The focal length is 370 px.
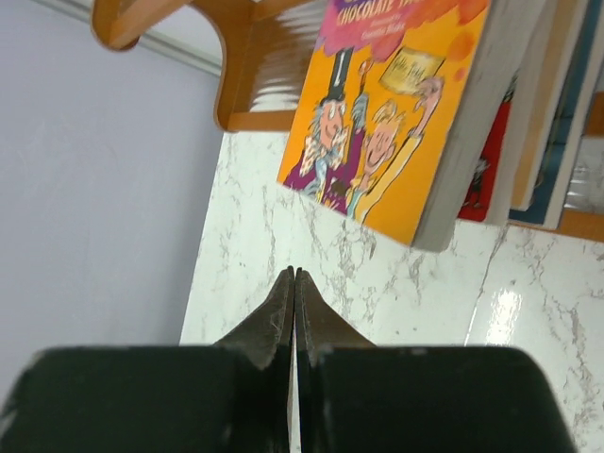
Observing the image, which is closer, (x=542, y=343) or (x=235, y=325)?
(x=542, y=343)

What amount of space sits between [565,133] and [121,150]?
72.4 centimetres

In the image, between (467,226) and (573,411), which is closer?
(573,411)

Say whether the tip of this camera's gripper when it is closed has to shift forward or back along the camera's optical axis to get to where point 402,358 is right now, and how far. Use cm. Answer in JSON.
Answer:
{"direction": "back", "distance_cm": 11.5}

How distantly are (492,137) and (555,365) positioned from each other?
0.246 metres

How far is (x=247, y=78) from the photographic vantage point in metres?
0.419

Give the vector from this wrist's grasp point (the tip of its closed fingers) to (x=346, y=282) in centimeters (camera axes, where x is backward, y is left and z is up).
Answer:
(-32.5, -6.2, -5.0)

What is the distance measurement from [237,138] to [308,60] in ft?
1.347

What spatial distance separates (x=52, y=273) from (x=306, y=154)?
0.670 m

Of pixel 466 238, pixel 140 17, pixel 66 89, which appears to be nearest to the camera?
pixel 140 17

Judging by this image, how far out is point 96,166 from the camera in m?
0.687

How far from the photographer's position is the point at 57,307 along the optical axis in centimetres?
70.2

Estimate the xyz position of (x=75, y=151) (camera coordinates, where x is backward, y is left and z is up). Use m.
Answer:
(-0.660, 0.407, 0.137)

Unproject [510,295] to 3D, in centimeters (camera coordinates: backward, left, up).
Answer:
(-32.8, -18.8, -6.1)

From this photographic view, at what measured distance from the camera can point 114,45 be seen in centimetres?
33.4

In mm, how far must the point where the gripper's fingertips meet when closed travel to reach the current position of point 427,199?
62

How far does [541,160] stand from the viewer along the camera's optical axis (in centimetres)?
16.0

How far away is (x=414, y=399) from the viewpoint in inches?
1.26

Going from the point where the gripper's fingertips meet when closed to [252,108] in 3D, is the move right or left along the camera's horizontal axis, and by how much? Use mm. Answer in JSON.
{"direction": "left", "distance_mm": 50}

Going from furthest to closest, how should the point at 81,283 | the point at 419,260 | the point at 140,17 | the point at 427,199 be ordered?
the point at 81,283, the point at 419,260, the point at 140,17, the point at 427,199

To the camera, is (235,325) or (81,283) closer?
(235,325)

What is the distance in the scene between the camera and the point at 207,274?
0.757 metres

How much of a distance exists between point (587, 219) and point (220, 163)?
0.636 meters

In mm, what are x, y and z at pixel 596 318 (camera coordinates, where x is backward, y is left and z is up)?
(-281, -228, -70)

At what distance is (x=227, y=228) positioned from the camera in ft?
2.342

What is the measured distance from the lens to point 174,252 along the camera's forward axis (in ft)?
2.695

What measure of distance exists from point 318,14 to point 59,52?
20.15 inches
